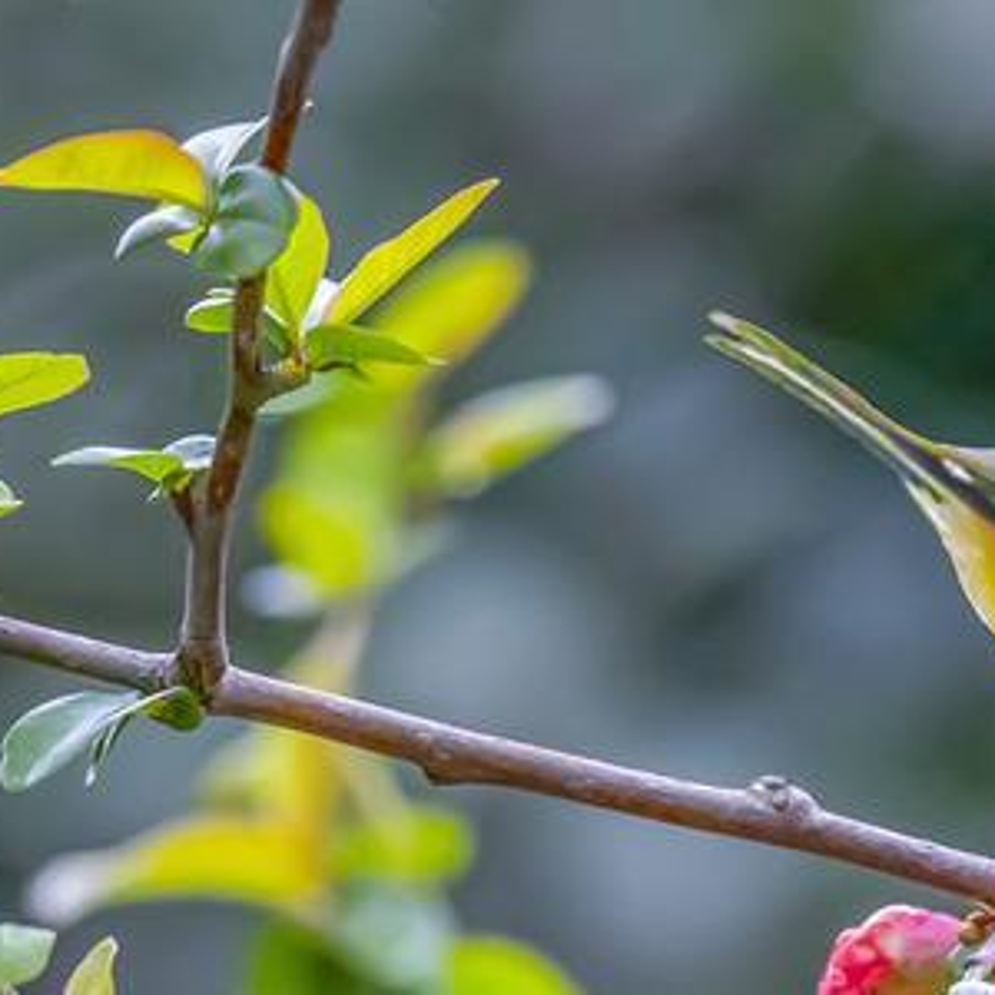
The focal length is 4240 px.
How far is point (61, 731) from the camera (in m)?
0.52
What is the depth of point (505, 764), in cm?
52.0
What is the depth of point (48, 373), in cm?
52.9
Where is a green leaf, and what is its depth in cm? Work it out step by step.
Position in the image: (190, 867)
Edges: (34, 883), (316, 854)
Size in the image = √((316 − 34)² + (883 − 854)²) = 283 px
Real size ≈ 4.9 cm
Distance from the camera = focal length × real size / size in the image = 4240 × 4.9 / 283 = 73.4 cm
